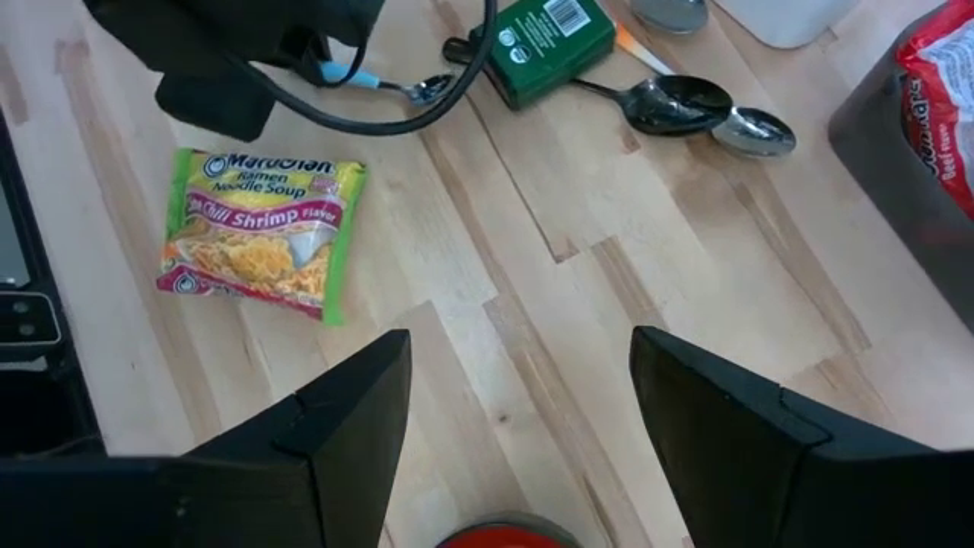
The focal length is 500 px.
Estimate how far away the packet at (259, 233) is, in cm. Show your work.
Real size ≈ 9.7 cm
Opposite edges: (249, 296), (271, 159)
Size in pixels = √((271 − 249)² + (296 − 159)²) = 139 px
Depth = focal length × real size ÷ size in pixels = 500 × 9.7 ÷ 139 = 34.9 cm
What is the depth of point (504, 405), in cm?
32.7
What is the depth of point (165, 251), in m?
0.323
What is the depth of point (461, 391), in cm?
33.2
